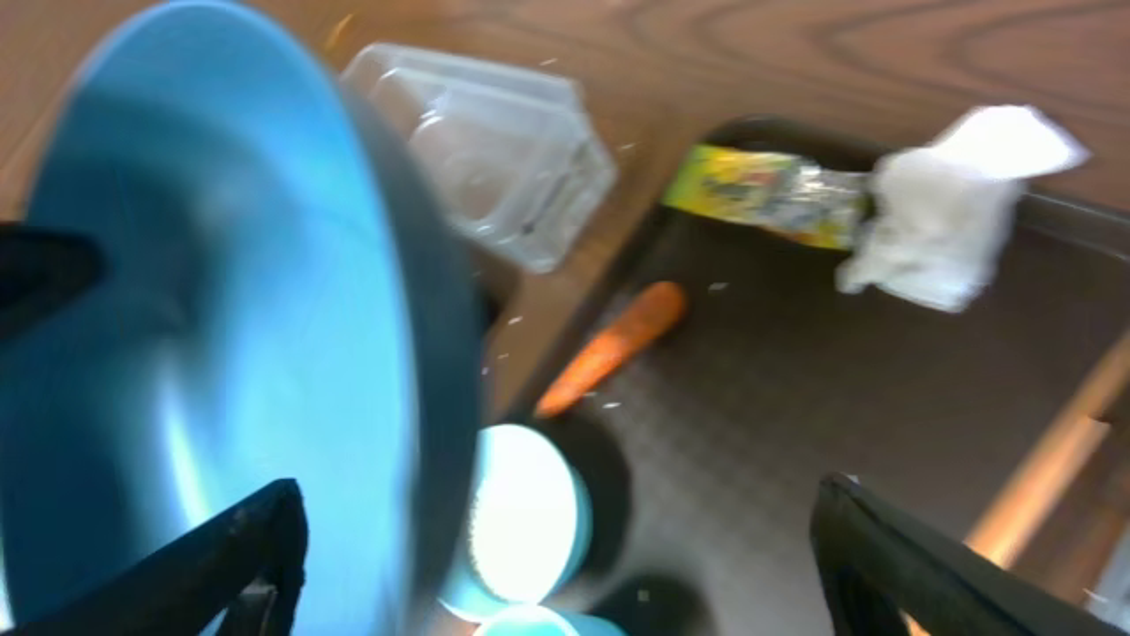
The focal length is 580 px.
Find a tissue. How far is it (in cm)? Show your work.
Position in the image: (947, 184)
Endpoints: (884, 157), (1001, 249)
Size in the image = √((1001 − 884)² + (249 − 157)²) = 149 px
Real size ≈ 8.2 cm
Depth = focal length × real size ÷ size in the image = 580 × 8.2 ÷ 149 = 31.9 cm
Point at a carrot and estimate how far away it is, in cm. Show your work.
Position in the image: (657, 308)
Endpoints: (545, 416), (679, 287)
Size in the image = √((679 − 545)² + (416 − 287)²) = 186 px
Real size ≈ 13.3 cm
Depth = focal length × real size ÷ size in the image = 580 × 13.3 ÷ 186 = 41.5 cm
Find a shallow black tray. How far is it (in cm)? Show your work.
Position in the image: (809, 380)
Endpoints: (542, 426), (1059, 409)
Size in the image = √((1059 − 542)² + (426 − 409)²) = 517 px
Real size ≈ 30.0 cm
Depth = focal length × real size ÷ size in the image = 580 × 30.0 ÷ 517 = 33.7 cm
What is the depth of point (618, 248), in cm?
45.4
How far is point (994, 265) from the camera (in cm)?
31.8
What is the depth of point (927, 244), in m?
0.330
